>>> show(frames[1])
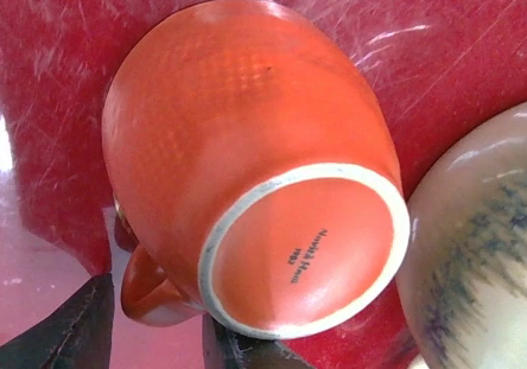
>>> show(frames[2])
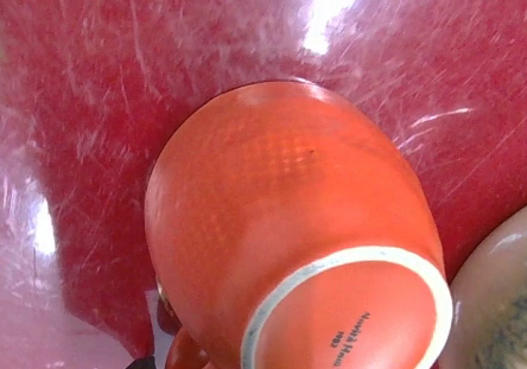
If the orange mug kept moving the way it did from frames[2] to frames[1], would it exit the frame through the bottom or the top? The top
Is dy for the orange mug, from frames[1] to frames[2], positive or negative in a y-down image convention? Positive
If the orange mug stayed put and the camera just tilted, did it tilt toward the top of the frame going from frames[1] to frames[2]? Yes
